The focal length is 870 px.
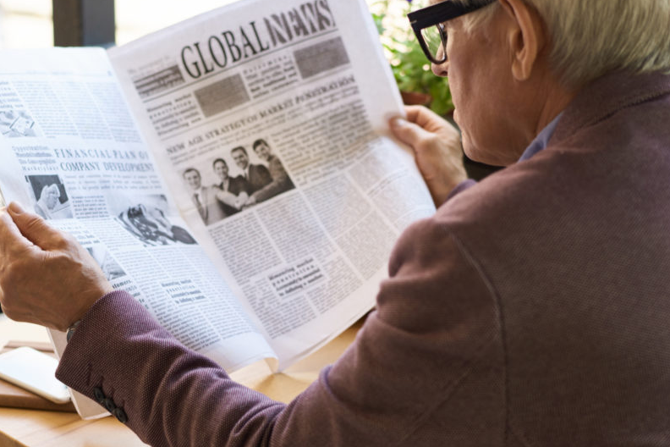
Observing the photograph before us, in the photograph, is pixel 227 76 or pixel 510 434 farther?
pixel 227 76

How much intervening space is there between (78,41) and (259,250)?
2.14 ft

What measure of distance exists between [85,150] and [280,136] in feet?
0.76

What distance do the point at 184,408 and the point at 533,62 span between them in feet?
1.26

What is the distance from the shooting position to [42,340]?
103cm

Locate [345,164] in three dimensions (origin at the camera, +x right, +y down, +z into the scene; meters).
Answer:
(0.01, -0.07, 1.03)

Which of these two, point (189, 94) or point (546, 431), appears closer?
point (546, 431)

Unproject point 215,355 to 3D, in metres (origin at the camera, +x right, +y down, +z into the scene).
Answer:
(-0.11, 0.13, 0.82)

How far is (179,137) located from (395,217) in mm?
260

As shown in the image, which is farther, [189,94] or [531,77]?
[189,94]

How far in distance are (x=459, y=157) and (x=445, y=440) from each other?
573mm

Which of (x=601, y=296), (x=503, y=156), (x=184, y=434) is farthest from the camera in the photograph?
(x=503, y=156)

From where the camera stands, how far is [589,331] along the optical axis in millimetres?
577

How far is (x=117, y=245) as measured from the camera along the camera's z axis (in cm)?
84

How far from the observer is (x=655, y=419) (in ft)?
1.96

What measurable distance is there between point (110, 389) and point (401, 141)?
52 cm

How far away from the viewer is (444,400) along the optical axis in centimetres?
58

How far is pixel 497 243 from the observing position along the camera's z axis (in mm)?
575

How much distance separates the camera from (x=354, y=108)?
3.48 ft

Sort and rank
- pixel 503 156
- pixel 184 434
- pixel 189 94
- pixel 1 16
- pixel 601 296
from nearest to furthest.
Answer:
pixel 601 296 → pixel 184 434 → pixel 503 156 → pixel 189 94 → pixel 1 16

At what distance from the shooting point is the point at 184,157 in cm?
97

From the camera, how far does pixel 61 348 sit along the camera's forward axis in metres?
0.79

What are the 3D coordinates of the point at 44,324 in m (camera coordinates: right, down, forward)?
(-0.26, 0.09, 0.78)
